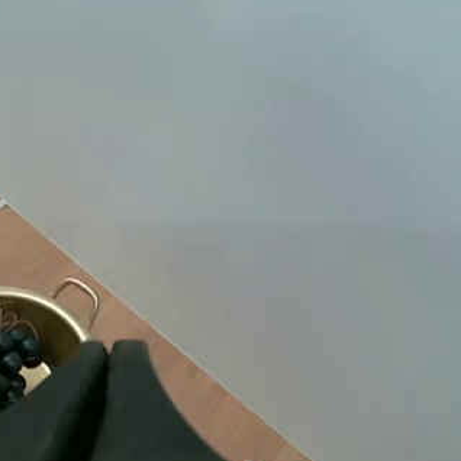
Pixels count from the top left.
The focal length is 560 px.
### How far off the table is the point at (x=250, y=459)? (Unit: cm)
0cm

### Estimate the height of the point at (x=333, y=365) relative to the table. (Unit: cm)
13cm

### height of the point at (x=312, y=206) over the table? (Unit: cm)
26cm

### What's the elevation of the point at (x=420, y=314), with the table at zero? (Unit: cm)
24cm

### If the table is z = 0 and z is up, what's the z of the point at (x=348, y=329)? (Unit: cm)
18cm

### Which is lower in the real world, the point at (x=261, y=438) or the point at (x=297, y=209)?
the point at (x=261, y=438)

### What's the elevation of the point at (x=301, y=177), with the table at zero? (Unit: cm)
28cm

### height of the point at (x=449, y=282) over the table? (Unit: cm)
28cm

